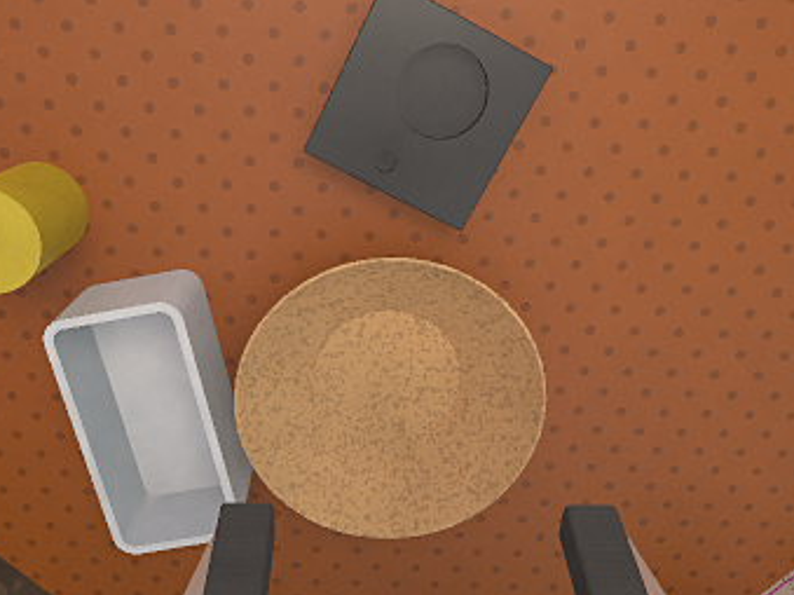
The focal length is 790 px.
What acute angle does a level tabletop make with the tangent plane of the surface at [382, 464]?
40 degrees
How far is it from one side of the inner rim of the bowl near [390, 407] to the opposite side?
12 centimeters
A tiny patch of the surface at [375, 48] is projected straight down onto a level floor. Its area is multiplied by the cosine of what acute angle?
0 degrees
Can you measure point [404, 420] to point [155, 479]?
11 centimeters
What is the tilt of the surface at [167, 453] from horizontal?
0 degrees
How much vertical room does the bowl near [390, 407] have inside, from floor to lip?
3 centimeters
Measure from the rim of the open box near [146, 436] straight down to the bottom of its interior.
4 centimeters
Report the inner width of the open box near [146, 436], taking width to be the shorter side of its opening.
4 centimeters
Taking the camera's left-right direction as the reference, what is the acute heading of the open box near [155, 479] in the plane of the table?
80 degrees
